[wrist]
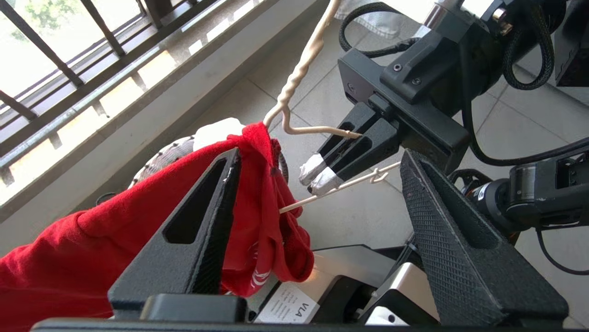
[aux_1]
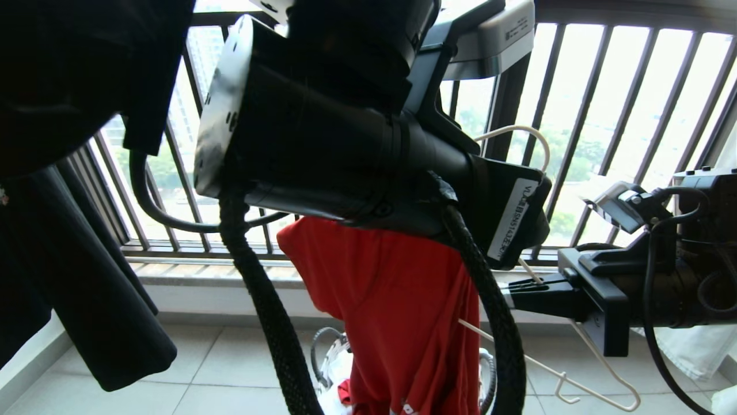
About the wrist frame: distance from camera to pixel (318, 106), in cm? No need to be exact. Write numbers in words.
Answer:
One hundred thirteen centimetres
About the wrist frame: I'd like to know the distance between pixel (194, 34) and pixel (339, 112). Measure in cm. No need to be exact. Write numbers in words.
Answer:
Fifty-six centimetres
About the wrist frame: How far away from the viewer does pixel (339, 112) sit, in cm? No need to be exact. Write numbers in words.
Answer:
One hundred thirteen centimetres
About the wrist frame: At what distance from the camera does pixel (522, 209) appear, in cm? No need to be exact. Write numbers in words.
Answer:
Forty centimetres
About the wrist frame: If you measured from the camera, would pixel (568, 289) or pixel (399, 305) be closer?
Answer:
Pixel (399, 305)
